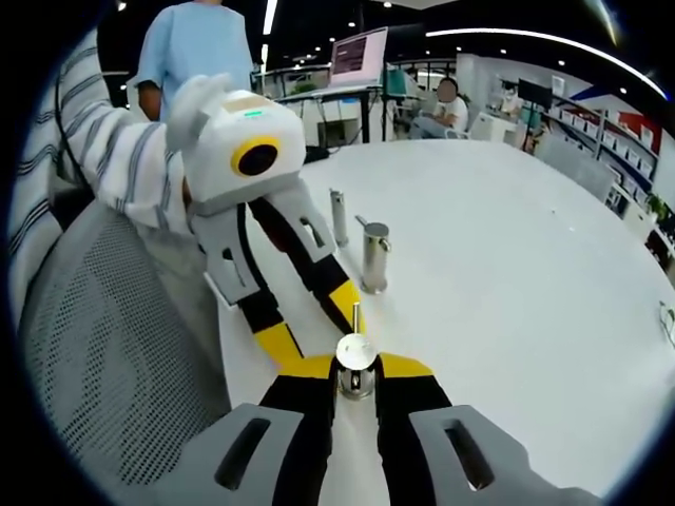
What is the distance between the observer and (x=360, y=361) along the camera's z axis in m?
0.099

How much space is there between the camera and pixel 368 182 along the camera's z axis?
1.243 ft

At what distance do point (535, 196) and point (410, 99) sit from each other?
156.5 centimetres

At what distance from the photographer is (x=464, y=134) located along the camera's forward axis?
1.740m

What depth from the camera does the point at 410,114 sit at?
7.425ft

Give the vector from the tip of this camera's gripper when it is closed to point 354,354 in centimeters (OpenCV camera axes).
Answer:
(-0.1, -1.3, -2.3)

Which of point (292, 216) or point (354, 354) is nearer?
point (354, 354)

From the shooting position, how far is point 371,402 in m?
0.129

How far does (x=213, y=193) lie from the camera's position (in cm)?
10.2

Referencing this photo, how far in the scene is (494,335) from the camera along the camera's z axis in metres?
0.157

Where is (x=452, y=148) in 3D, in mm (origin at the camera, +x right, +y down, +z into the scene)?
(324, -337, 583)

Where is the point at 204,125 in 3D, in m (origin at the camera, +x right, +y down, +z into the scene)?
(-0.070, -0.063, 0.077)

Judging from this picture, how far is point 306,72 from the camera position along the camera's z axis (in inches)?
143.05

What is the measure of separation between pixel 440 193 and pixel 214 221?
0.341 meters

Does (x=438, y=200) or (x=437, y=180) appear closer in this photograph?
(x=438, y=200)

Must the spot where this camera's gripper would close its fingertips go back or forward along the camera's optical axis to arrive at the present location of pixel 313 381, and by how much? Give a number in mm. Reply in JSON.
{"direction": "back", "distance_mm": 47}

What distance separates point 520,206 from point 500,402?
0.364 meters

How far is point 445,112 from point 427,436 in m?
2.388

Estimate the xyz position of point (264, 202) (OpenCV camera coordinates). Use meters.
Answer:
(-0.059, -0.037, 0.145)

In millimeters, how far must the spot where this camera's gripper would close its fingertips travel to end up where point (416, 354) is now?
58

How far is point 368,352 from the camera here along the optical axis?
10.4 cm

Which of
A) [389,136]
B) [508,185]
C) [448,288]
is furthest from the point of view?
[389,136]

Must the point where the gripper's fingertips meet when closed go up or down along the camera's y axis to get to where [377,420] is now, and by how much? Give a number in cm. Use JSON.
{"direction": "down", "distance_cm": 4.8}

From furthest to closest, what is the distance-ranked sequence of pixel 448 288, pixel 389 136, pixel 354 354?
1. pixel 389 136
2. pixel 448 288
3. pixel 354 354

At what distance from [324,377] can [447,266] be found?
18.7 cm
